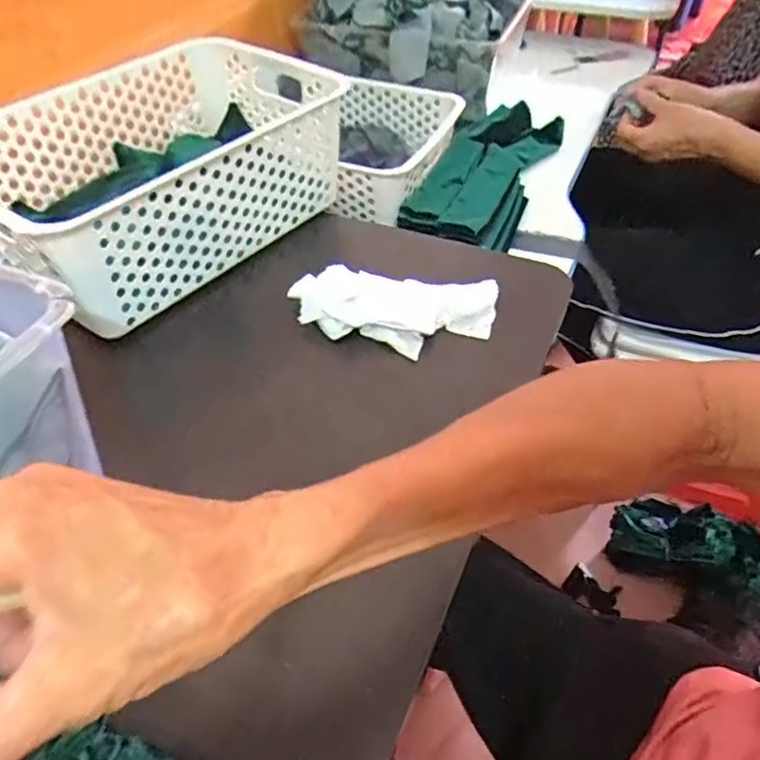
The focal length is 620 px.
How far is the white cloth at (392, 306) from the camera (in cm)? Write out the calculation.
Opposite edges: (286, 295), (495, 318)
Real size ≈ 16.7 cm
Size in the image = sqrt((495 - 286)^2 + (318 - 295)^2) = 210 px
Distance from the camera = focal length * real size / size in the image = 620 * 16.7 / 210 = 49.3 cm
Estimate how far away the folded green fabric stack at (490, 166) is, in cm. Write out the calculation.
Opposite edges: (523, 101), (438, 236)
Real size ≈ 20.1 cm
Size in the image = sqrt((523 - 438)^2 + (236 - 101)^2) = 160 px
Distance from the camera = focal length * real size / size in the image = 620 * 20.1 / 160 = 77.9 cm
